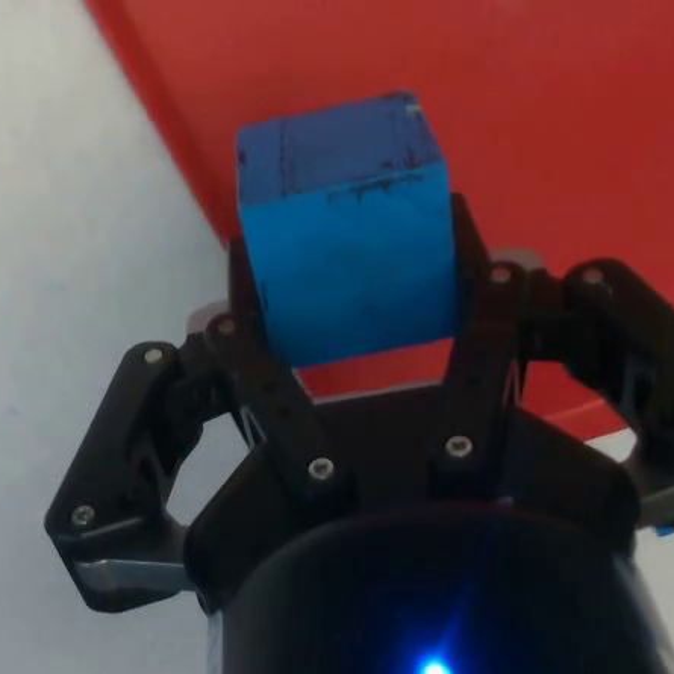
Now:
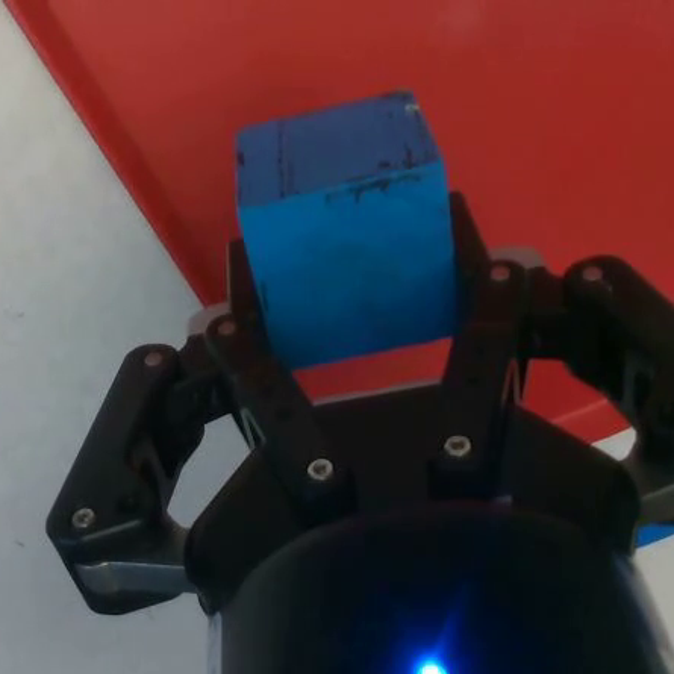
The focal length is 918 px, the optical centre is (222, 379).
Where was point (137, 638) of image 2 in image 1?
[151, 625]
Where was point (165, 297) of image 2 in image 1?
[204, 278]
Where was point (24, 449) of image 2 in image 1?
[53, 426]
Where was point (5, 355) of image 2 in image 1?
[40, 329]
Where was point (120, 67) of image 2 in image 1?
[176, 42]
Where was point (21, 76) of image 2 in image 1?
[77, 47]
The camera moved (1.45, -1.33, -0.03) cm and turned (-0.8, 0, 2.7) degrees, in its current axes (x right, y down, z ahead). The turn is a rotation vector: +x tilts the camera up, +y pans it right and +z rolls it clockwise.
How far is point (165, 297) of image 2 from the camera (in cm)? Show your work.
Match in image 1: (204, 278)
Lens distortion: small
Without the rotation = (204, 278) rotated by (0.8, 0, -2.7) degrees = (199, 266)
Shift in x = 199 - 165 = 34 px
Pixels from centre = 199 - 222 = -23 px
Depth = (focal length * move right - pixels from centre * move ahead) / shift = (918 * 1.45 - (-23) * (-0.03)) / 34 = (1331.1 - 0.69) / 34 = 1330.41 / 34 = 39.1 cm
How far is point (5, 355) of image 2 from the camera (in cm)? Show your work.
Match in image 1: (40, 329)
Lens distortion: small
Without the rotation = (40, 329) rotated by (0.8, 0, -2.7) degrees = (37, 325)
Shift in x = 37 - 5 = 32 px
Pixels from centre = 37 - 222 = -185 px
Depth = (focal length * move right - pixels from centre * move ahead) / shift = (918 * 1.45 - (-185) * (-0.03)) / 32 = (1331.1 - 5.55) / 32 = 1325.55 / 32 = 41.4 cm
